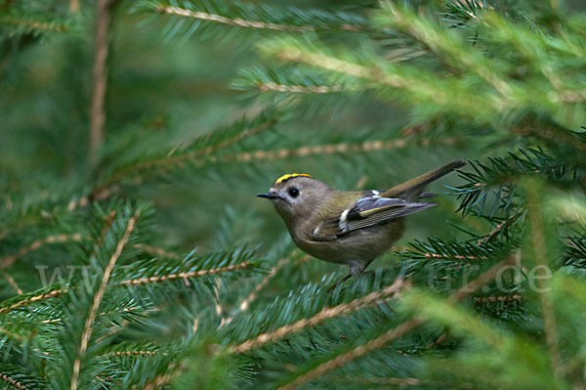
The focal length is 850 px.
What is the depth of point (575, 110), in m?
0.263
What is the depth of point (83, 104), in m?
0.445
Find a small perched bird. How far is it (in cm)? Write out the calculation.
Location: (349, 215)
Edges: (284, 221), (437, 203)
Size in the image = √((437 − 284)² + (221 − 203)²) = 154 px
True size ≈ 7.3 cm
Distance = focal length × true size / size in the image = 850 × 7.3 / 154 = 40.3 cm
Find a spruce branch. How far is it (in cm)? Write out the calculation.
Location: (329, 150)
Edges: (212, 161), (456, 140)
Size in the image = √((456 − 212)² + (161 − 140)²) = 245 px
True size ≈ 11.6 cm
Distance = focal length × true size / size in the image = 850 × 11.6 / 245 = 40.2 cm
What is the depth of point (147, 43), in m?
0.540
